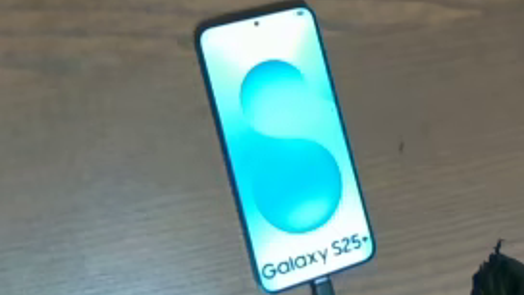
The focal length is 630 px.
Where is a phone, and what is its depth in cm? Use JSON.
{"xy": [299, 201], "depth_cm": 36.5}
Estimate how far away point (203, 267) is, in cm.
35.6
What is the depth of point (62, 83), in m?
0.35
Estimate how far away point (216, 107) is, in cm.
36.4
